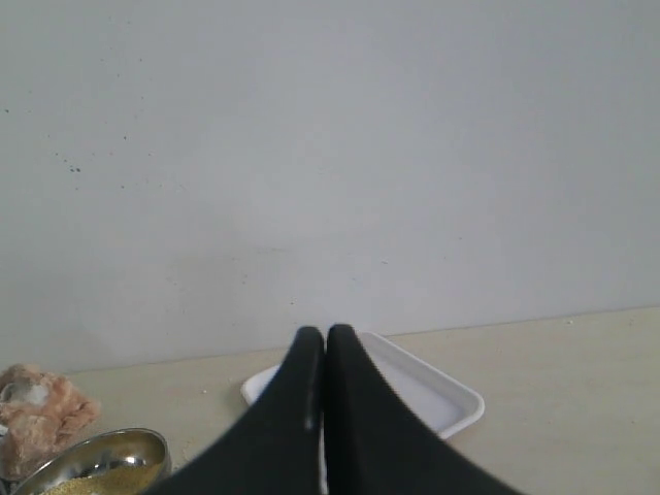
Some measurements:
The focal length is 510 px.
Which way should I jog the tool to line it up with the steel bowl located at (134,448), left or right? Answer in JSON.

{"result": "left"}

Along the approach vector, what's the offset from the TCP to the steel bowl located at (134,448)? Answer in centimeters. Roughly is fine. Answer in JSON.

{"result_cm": 28}

